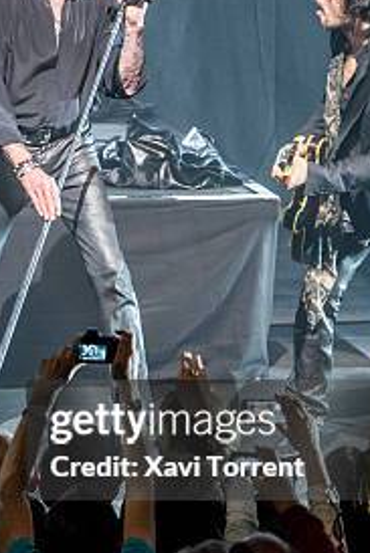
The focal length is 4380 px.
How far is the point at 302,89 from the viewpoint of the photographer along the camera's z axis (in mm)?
20409

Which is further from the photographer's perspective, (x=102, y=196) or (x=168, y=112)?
(x=168, y=112)

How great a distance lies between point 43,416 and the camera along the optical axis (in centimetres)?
887

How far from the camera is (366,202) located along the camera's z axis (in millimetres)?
15752

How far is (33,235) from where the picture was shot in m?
17.0

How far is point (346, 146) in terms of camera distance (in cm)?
1595

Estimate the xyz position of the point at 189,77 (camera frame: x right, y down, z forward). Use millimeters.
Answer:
(19, -917, 20182)

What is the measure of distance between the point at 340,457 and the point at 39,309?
7.25 m

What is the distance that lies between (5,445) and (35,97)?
606 centimetres

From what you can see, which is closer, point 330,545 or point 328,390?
point 330,545

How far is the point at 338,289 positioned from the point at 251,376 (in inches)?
59.1

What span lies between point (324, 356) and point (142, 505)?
7.77 m

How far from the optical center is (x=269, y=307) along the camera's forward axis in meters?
17.5

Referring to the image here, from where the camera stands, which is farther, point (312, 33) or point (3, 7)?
point (312, 33)

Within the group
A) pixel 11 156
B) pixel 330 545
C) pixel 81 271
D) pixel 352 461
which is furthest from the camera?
pixel 81 271

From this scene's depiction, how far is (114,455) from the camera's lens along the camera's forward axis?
1224 cm

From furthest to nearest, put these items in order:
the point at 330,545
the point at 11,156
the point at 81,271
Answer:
the point at 81,271, the point at 11,156, the point at 330,545

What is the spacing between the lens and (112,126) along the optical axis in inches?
753

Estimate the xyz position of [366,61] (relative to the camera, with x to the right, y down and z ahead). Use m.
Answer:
(0.65, -0.76, 15.57)

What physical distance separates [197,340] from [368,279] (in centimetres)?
285

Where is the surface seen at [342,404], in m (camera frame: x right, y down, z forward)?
(0.60, 0.49, 16.67)

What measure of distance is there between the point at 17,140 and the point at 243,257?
2.78 m

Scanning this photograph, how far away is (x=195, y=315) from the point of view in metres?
17.4
